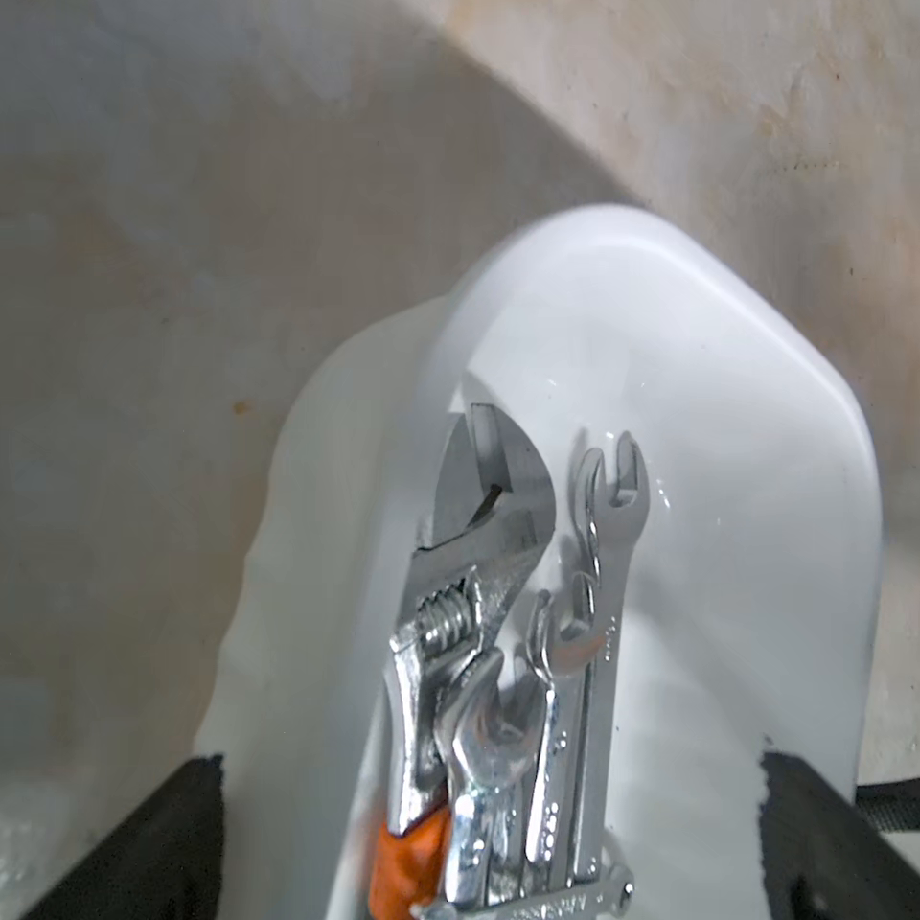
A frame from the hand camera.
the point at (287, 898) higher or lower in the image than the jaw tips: lower
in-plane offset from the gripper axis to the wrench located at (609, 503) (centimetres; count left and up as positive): [-2.8, -2.1]
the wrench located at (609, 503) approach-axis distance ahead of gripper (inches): 4.0
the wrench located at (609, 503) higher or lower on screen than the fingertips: higher
